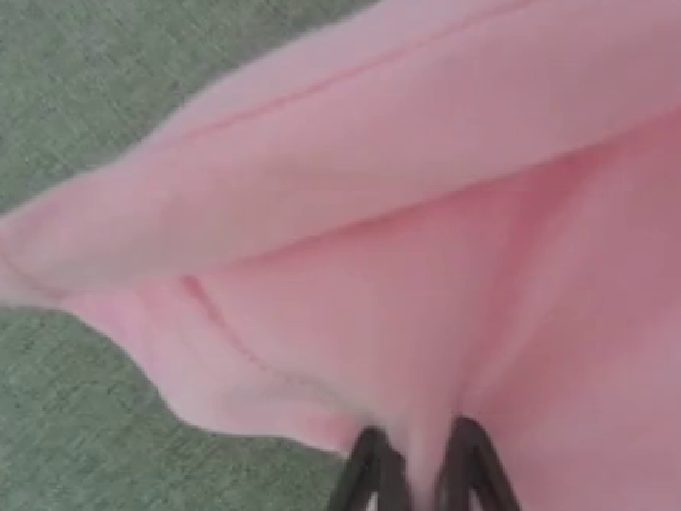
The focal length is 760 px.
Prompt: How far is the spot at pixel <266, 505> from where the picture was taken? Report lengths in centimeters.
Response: about 15.2 cm

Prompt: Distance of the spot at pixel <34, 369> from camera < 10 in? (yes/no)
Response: yes

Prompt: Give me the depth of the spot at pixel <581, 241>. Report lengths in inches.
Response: about 5.0 in

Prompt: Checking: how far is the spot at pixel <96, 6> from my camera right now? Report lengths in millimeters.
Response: about 195 mm

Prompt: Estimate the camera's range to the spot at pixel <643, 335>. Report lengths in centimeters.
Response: about 12.1 cm

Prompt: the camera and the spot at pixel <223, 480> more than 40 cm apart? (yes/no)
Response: no

